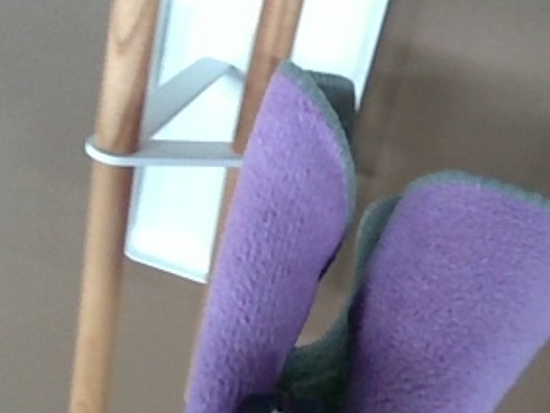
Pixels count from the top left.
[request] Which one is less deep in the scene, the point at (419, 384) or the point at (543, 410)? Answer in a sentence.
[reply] The point at (419, 384) sits closer.
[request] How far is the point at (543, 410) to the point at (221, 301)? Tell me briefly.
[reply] Roughly 28.9 centimetres.
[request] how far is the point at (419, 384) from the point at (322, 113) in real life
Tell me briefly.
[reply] Best guess: 7.2 centimetres.
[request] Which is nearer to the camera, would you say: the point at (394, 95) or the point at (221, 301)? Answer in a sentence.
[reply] I'd say the point at (221, 301).
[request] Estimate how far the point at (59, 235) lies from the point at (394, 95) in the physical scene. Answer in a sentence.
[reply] They're about 21.1 centimetres apart.
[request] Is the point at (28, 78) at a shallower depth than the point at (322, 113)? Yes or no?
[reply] No.
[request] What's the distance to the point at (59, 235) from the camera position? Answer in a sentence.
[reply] I'd say 44.2 centimetres.
